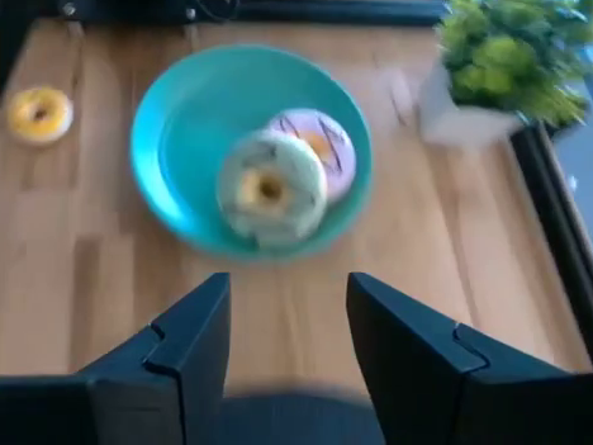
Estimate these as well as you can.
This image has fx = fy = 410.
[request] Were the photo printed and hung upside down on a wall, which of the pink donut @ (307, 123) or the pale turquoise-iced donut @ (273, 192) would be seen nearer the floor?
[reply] the pink donut
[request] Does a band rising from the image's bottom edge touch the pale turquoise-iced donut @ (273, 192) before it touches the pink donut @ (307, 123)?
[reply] yes
